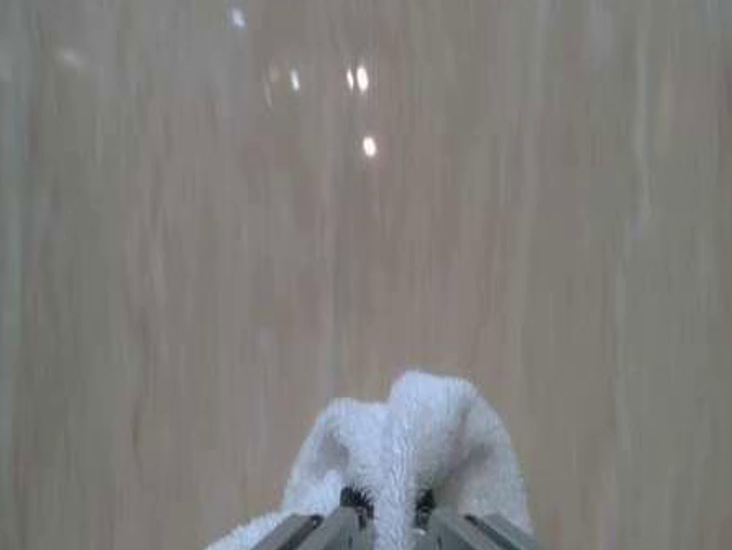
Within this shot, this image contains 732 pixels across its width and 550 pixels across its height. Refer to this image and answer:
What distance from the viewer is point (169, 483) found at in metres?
0.239

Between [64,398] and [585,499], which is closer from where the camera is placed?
[585,499]

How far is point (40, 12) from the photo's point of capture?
260mm

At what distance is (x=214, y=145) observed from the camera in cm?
24.7

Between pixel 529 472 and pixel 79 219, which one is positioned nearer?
pixel 529 472

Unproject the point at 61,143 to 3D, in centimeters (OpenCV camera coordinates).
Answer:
(-14.6, -4.7, 25.4)

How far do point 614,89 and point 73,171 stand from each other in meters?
0.250

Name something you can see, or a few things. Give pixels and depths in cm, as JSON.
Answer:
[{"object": "towel", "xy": [394, 432], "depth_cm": 18.2}]

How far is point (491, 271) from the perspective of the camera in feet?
0.767

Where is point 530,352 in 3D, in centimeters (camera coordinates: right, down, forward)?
(7.2, 2.5, 23.0)

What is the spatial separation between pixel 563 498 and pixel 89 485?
0.713 ft

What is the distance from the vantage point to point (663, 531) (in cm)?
22.1

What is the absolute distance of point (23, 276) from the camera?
9.89 inches

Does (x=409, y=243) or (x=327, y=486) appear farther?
(x=409, y=243)

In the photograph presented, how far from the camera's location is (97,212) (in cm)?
25.0

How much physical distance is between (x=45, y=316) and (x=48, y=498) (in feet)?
0.214

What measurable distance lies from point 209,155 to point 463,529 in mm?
170

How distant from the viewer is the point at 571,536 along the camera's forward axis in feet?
0.735
